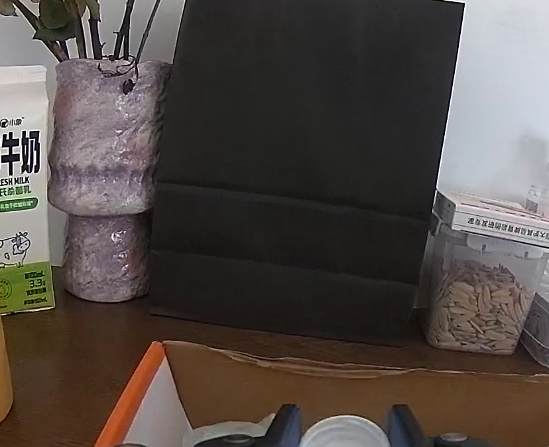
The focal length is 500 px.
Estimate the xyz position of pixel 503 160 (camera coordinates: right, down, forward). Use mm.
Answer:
(259, -79, 523)

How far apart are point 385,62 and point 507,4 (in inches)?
8.35

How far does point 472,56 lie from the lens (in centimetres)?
50.3

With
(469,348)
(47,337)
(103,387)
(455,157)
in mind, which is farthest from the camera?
(455,157)

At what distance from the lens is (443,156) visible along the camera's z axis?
53.0cm

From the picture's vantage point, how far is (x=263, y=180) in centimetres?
44.7

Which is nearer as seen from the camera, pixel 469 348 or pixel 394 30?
pixel 394 30

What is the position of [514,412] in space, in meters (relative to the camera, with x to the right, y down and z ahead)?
(0.151, 0.118, 0.271)

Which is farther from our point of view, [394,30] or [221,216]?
[221,216]

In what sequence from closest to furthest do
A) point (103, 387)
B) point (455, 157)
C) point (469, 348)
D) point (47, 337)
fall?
point (103, 387)
point (47, 337)
point (469, 348)
point (455, 157)

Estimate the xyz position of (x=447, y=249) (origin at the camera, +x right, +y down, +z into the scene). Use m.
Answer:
(0.158, 0.022, 0.434)

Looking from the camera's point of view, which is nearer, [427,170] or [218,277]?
[427,170]

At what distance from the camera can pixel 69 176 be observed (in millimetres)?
449

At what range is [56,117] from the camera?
17.56 inches

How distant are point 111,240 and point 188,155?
4.66 inches

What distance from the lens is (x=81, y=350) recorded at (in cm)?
39.1

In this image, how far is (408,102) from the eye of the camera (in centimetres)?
41.3

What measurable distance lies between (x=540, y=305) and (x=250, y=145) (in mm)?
329

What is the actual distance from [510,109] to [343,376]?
1.302 ft

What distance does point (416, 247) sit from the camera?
436 millimetres

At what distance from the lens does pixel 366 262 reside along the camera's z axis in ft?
1.462

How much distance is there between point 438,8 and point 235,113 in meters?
0.202

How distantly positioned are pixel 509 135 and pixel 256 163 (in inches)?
11.57
